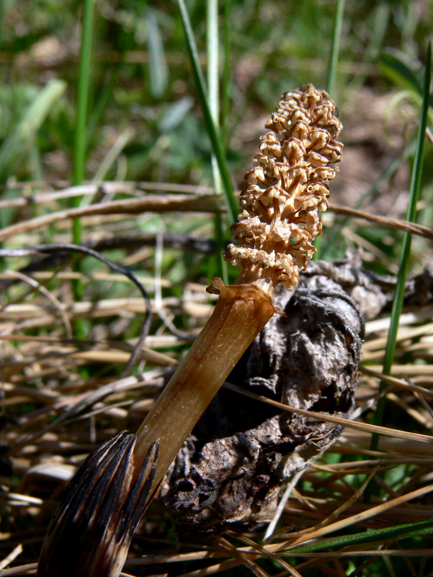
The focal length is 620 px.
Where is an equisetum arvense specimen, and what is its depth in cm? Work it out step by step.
Location: (257, 257)
Edges: (150, 494), (329, 98)
Size in pixels = √((329 - 150)² + (494 - 98)²) = 435 px
Real size ≈ 4.9 cm
Depth = focal length · real size / size in pixels = 620 · 4.9 / 435 = 7.0 cm
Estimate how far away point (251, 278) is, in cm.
6.9
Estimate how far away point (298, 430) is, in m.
0.074
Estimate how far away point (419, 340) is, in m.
0.102
